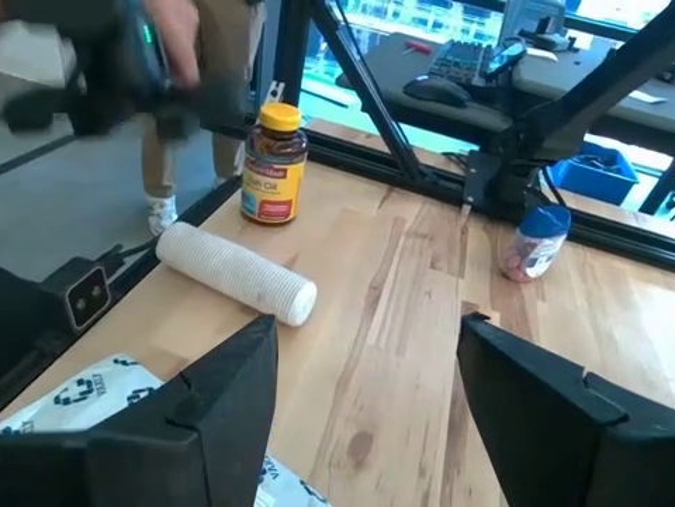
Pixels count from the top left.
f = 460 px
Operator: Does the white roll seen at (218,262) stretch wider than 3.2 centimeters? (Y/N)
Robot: Y.
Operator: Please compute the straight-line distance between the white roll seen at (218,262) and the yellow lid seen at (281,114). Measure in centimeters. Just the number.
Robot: 18.7
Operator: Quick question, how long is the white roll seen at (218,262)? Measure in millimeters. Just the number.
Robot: 166
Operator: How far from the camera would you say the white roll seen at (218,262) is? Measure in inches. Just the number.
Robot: 17.1
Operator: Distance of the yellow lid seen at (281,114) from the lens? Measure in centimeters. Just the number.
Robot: 50.8
